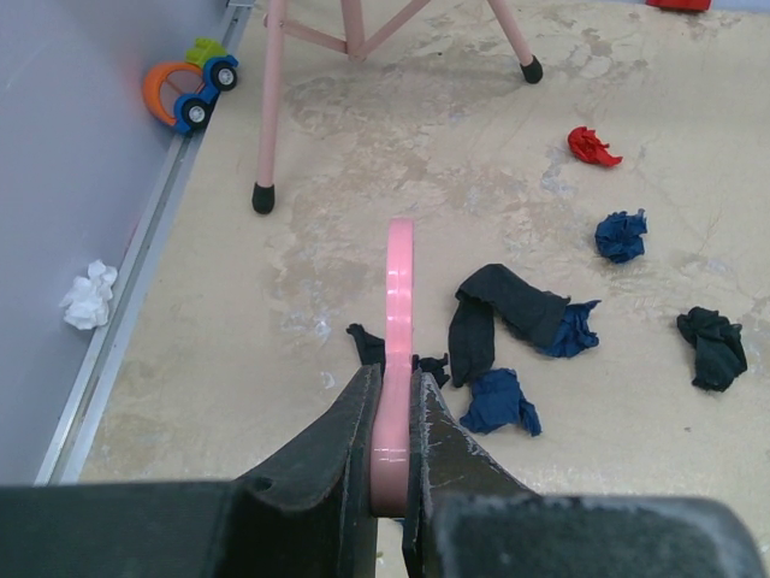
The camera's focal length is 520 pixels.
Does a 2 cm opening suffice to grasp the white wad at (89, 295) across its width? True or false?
False.

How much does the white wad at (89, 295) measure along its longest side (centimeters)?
5.9

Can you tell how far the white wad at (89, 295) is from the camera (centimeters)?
43.0

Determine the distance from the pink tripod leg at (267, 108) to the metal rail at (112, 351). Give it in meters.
0.232

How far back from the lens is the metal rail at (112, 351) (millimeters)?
415

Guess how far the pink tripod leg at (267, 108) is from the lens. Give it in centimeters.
41.3

